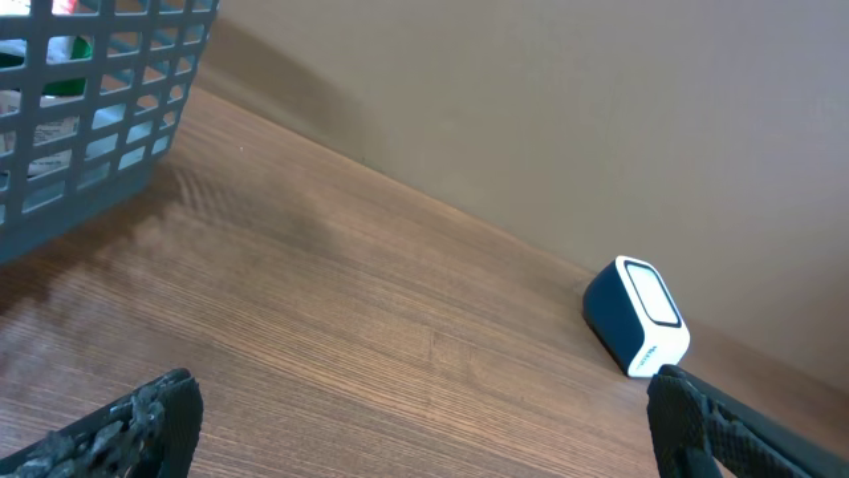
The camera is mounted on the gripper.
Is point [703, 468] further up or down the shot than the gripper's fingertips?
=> down
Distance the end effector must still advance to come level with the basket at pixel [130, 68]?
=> about 194 millimeters
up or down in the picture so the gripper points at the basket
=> up
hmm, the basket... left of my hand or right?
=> left
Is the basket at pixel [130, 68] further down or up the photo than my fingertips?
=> up
